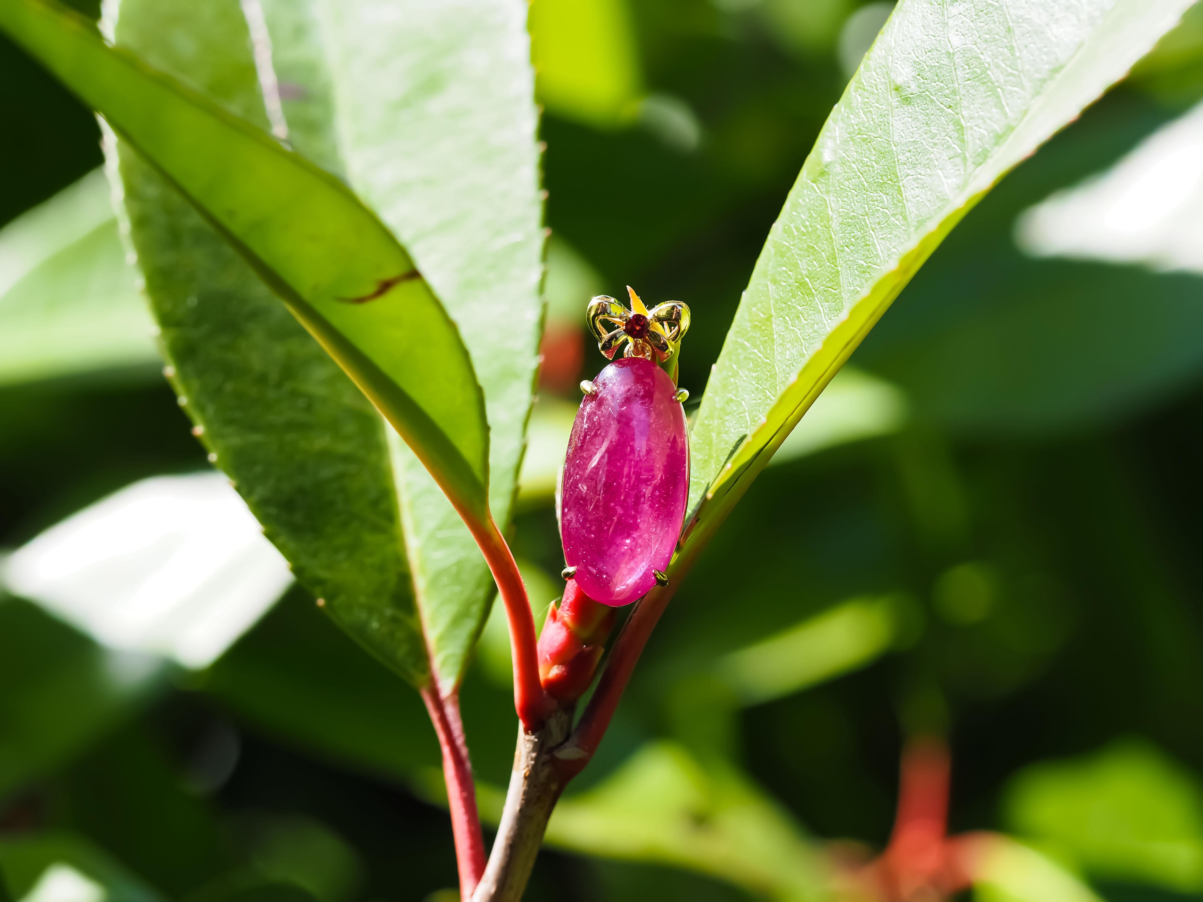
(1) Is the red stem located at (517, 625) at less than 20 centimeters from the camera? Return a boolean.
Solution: true
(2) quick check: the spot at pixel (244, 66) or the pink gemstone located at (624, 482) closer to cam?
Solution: the pink gemstone located at (624, 482)
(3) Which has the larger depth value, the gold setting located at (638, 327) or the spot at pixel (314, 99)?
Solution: the spot at pixel (314, 99)
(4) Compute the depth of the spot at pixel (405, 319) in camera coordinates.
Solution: 9.1 centimeters
